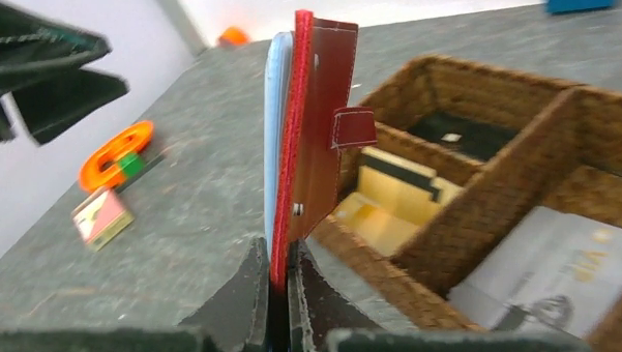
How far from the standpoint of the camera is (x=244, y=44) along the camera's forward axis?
2.902 feet

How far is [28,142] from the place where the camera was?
76.7 cm

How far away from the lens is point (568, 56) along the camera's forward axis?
467mm

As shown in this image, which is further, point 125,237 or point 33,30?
point 125,237

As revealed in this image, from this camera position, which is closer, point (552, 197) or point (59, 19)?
point (552, 197)

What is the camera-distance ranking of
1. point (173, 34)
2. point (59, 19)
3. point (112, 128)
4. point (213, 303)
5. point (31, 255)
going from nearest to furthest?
point (213, 303), point (31, 255), point (59, 19), point (112, 128), point (173, 34)

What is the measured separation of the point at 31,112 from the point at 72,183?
20.25 inches

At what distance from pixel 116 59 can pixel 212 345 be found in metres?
0.953

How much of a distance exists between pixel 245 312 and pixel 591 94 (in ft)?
1.046

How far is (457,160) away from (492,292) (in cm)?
9.4

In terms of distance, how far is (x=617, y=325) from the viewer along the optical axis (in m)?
0.215

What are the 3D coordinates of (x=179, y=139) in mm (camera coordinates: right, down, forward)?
(-210, -58, 705)

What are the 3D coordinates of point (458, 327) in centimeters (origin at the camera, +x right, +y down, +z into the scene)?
(8.0, 8.2, 24.3)

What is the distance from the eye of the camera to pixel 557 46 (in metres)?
0.488

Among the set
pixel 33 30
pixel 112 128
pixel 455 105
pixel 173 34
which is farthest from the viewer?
pixel 173 34

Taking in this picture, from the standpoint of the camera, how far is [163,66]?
3.145 ft

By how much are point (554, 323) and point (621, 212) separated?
0.342ft

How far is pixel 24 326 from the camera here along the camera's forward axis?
527 millimetres

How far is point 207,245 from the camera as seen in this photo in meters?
0.490

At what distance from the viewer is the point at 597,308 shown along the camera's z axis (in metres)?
0.276

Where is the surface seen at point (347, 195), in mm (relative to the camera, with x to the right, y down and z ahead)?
(35, 19, 439)

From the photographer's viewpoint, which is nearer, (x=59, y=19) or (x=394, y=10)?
(x=394, y=10)

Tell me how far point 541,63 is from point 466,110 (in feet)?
0.371
